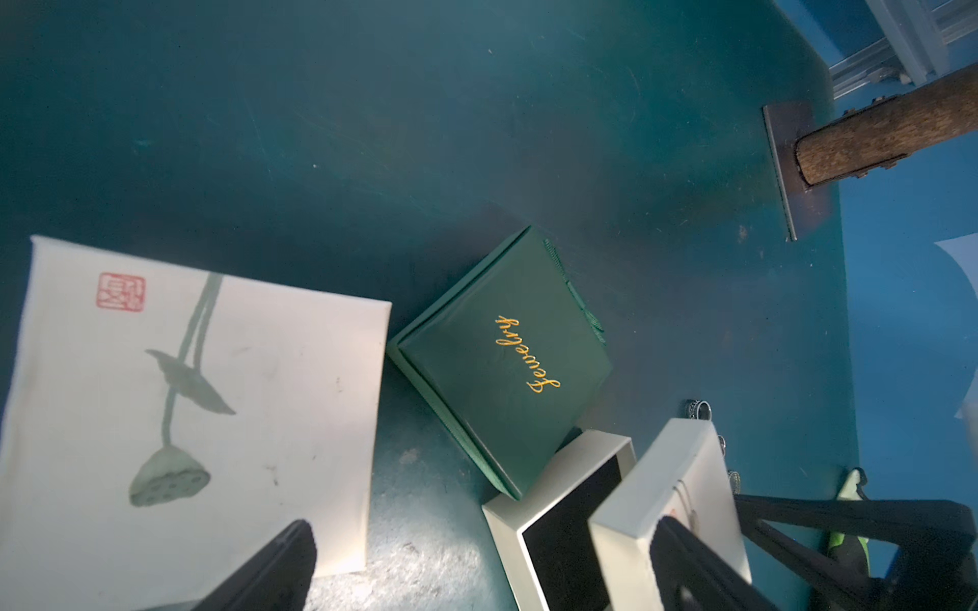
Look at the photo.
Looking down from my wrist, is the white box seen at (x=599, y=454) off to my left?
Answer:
No
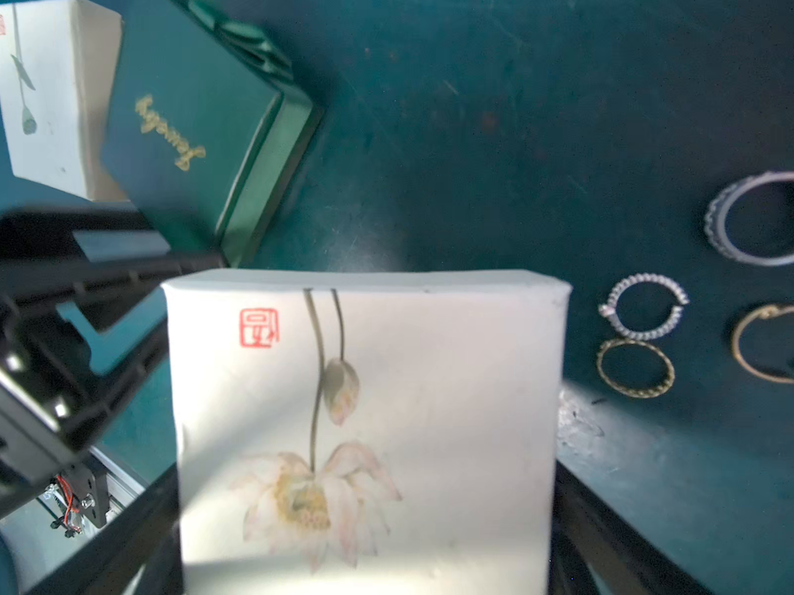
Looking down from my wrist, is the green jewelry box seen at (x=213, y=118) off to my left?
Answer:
Yes
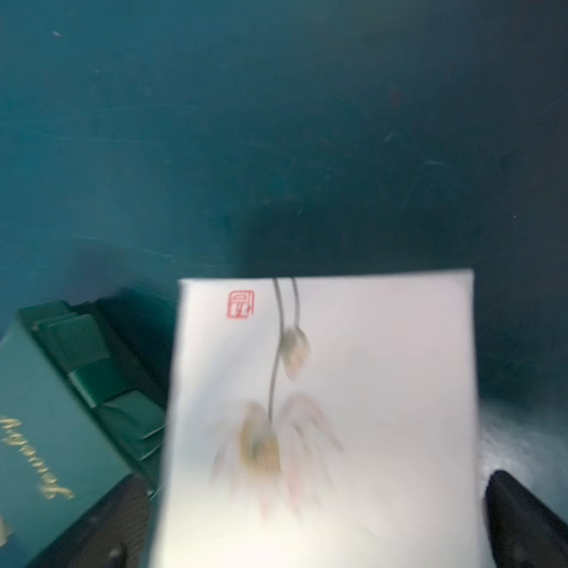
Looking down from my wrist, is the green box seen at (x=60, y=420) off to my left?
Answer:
Yes
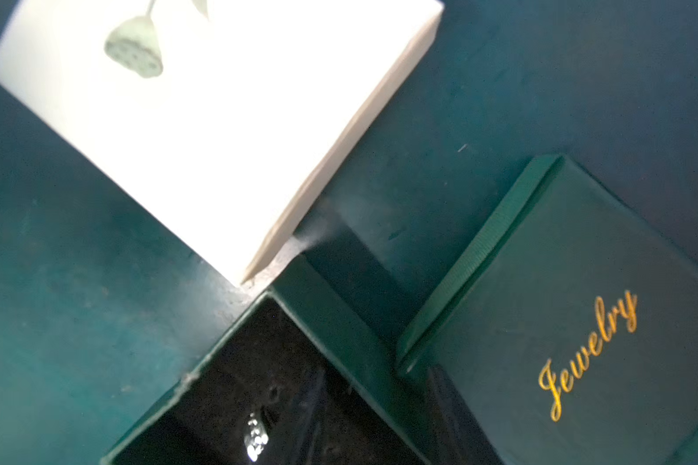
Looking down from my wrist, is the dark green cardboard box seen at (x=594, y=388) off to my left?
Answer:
No
